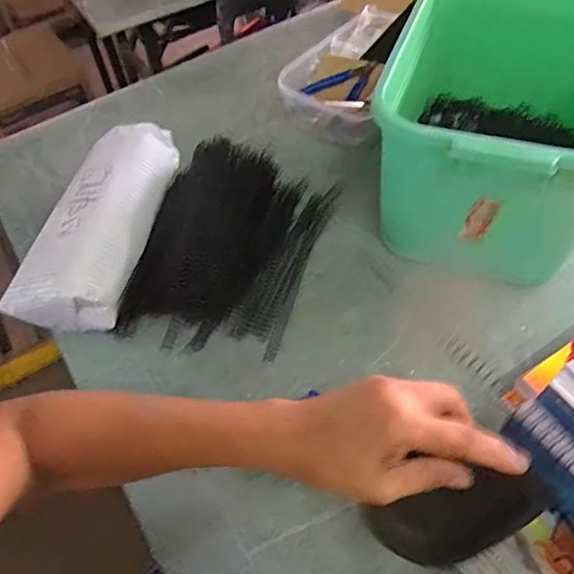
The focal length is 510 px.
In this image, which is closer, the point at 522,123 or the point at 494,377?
the point at 494,377

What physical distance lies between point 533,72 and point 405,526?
61.5cm

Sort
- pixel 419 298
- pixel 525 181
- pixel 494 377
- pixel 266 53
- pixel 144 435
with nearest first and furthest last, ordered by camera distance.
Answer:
1. pixel 144 435
2. pixel 525 181
3. pixel 494 377
4. pixel 419 298
5. pixel 266 53

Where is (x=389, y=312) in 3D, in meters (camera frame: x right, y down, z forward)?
(0.112, 0.028, 0.548)

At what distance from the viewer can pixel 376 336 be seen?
0.531m

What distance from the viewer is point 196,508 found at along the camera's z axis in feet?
1.448

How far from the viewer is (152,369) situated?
532 millimetres

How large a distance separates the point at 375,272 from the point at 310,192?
0.147 m

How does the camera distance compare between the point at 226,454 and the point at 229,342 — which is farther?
the point at 229,342

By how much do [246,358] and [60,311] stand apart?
196 millimetres

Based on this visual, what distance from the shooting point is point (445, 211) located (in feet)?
1.646

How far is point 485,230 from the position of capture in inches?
19.66

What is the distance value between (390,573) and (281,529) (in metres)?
0.096

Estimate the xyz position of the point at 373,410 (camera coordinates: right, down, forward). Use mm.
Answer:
(47, 67, 271)

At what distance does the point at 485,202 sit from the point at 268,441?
0.318 meters

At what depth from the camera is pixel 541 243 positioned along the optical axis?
500 mm

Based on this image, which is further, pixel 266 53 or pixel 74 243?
pixel 266 53

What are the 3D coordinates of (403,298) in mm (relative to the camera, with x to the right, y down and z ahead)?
(129, 13, 558)

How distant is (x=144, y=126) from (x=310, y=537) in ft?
1.662

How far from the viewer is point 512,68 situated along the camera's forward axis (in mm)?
682

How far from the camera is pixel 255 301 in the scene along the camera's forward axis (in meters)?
0.560

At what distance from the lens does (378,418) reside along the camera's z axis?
0.267 metres

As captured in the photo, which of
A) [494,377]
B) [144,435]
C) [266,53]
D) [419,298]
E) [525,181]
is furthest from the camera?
[266,53]
